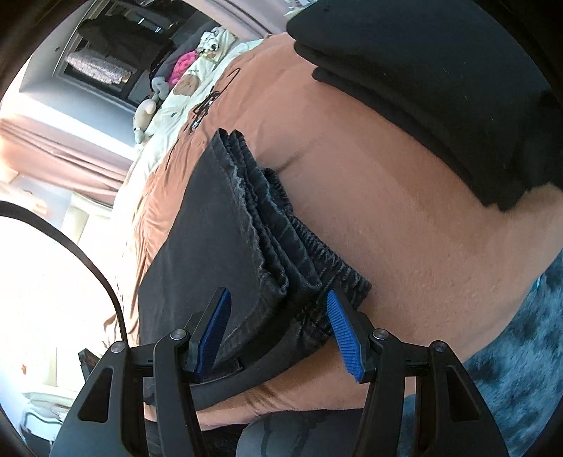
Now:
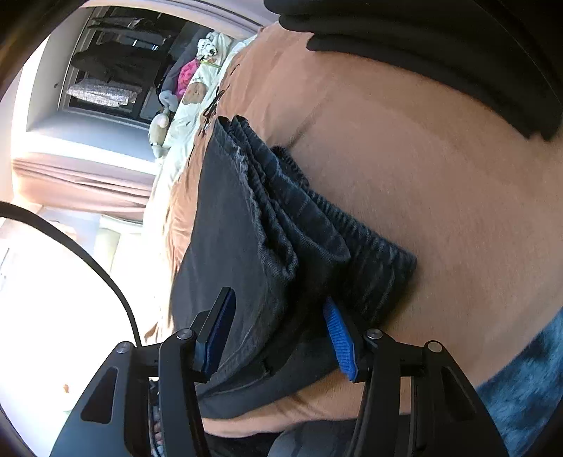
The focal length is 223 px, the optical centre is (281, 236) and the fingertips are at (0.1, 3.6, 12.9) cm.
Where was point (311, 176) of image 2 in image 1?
[296, 205]
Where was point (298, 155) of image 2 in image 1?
[286, 181]
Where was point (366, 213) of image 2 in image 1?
[339, 244]
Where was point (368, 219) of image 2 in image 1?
[340, 250]
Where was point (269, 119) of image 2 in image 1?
[262, 136]
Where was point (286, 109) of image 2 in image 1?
[281, 133]
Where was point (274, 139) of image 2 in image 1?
[265, 159]
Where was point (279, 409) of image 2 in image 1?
[248, 401]
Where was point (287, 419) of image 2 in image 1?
[256, 410]
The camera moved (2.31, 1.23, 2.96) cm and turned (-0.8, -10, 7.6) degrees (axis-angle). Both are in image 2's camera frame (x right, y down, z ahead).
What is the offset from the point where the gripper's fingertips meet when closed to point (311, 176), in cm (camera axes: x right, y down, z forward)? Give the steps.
In image 1: (296, 205)
Lens distortion: small
Corrected for the turn = (296, 205) rotated by (0.8, 10, -7.6) degrees = (331, 197)
Disparity in y = 197 - 176 = 21 px
Pixels from centre = 197 - 236 = -39 px
Depth = (focal length * move down - pixels from centre * move ahead) / disparity = (223 * 1.23 - (-39) * 2.96) / 21 = (274.29 - (-115.44)) / 21 = 389.73 / 21 = 18.6 cm
Right of the camera: about 2.6 cm
Down from the camera: about -5.1 cm
From the fingertips = (right, down, depth) - fingertips = (2.6, -5.1, 18.6) - (0.1, 3.6, 12.9) = (2.5, -8.7, 5.7) cm
Between the fingers? no
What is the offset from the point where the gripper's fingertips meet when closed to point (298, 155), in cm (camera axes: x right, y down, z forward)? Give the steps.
In image 1: (286, 181)
Lens distortion: too large to triangulate
Depth by eye: about 20.9 cm
Right of the camera: about 1.7 cm
Down from the camera: about -7.9 cm
From the fingertips = (right, down, depth) - fingertips = (1.7, -7.9, 20.9) - (0.1, 3.6, 12.9) = (1.6, -11.5, 8.0) cm
Between the fingers? no
